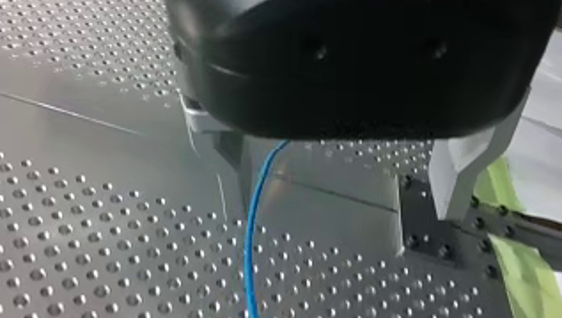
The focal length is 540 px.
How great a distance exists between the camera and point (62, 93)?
18.92 inches

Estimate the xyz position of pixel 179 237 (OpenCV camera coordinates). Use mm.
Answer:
(-73, 57, 392)

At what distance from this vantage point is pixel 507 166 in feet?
1.949

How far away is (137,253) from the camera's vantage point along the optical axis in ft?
1.217

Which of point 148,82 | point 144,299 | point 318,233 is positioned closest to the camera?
point 144,299

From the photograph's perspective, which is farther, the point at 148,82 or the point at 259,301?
the point at 148,82

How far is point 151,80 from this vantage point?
532 mm

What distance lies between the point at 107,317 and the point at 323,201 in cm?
20.5

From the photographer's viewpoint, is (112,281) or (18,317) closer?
(18,317)

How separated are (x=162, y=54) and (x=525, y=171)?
0.418 metres

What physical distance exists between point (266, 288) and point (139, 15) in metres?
0.382

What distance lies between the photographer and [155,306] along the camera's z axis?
34.3 centimetres

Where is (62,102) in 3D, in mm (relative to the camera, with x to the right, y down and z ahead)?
(-186, -48, 472)

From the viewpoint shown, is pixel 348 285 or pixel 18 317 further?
pixel 348 285

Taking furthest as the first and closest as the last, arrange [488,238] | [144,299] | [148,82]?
[148,82] > [488,238] > [144,299]

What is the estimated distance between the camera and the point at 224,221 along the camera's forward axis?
16.35 inches

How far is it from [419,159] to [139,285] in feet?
1.056

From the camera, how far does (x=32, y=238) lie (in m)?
0.359

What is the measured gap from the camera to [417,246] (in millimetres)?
444

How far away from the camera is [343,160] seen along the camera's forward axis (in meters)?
0.517

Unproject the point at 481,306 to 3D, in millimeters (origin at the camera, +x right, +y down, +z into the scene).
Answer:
(159, 117, 419)

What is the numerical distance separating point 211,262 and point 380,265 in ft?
0.451
